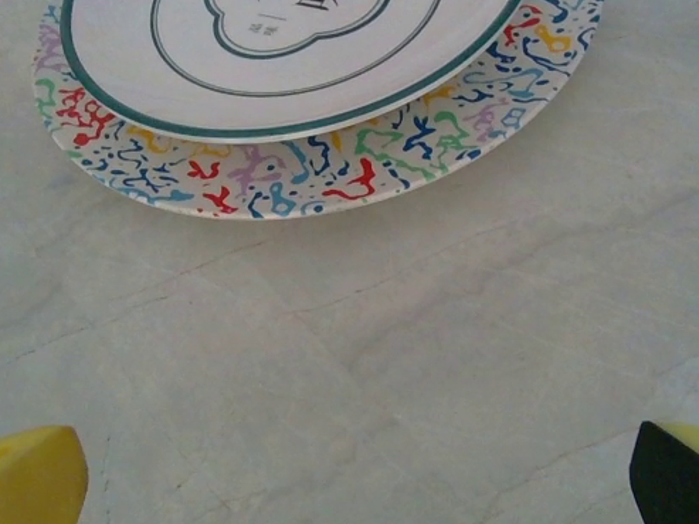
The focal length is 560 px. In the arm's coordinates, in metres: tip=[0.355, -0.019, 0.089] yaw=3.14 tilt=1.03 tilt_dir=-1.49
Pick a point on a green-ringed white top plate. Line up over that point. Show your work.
Green-ringed white top plate: at (301, 9)
Where the gripper would land: (394, 511)
Gap right in the image: about -0.029 m
Gap up in the image: about 0.196 m
Image right, in the arm's axes = (cos(yaw), sin(yaw)) = (cos(3.14), sin(3.14)) = (-1.000, 0.002)
Image up, in the arm's axes = (-sin(yaw), cos(yaw)) = (-0.002, -1.000)
Move = gap right * image right + gap up * image up = -0.029 * (-1.000, 0.002) + 0.196 * (-0.002, -1.000) = (0.029, -0.196) m
Goal = tip + move = (0.355, -0.019) + (0.029, -0.196) = (0.384, -0.215) m
Distance to move = sqrt(0.029^2 + (-0.196)^2) = 0.198 m
Lined up to begin with (within 0.02 m)? 0.198 >= 0.02, so no
